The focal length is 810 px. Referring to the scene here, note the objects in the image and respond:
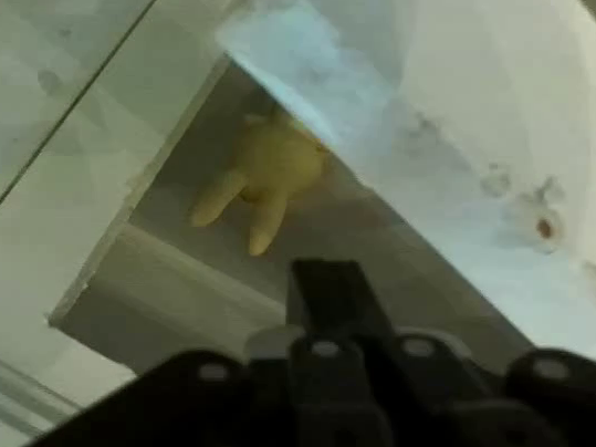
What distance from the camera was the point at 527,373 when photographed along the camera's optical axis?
12.6cm

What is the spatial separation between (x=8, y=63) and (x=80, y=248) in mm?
90

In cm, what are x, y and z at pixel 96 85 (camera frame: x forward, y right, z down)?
(36.7, -9.3, -6.4)

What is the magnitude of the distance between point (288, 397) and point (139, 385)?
0.070ft

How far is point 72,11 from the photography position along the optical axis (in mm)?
368

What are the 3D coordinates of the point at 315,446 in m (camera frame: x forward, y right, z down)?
(0.098, 0.002, 0.026)

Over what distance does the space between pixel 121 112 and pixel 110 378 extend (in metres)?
0.13

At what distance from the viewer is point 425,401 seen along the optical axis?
0.383ft

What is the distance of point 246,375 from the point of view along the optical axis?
0.413 ft

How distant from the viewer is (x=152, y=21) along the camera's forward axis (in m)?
0.39

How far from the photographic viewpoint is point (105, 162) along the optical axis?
35.2 centimetres

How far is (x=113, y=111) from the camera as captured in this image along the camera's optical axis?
0.36 metres

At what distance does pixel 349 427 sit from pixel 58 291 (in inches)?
9.41

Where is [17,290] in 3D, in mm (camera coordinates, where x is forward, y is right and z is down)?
(312, -112, 27)

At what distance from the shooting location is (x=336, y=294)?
0.497ft

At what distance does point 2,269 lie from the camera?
0.32 meters
